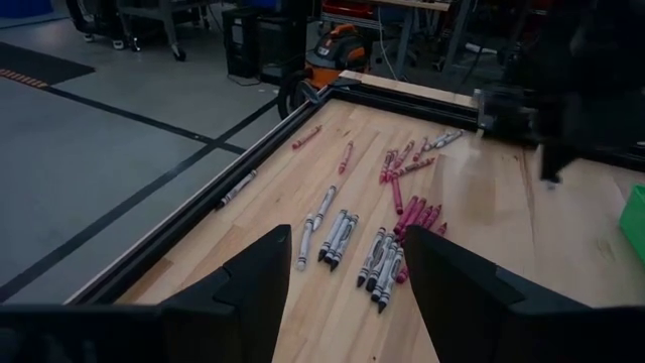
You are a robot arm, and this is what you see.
Measured from the fingertips, the grey crayon at pixel (330, 195) is 13.2 inches away.
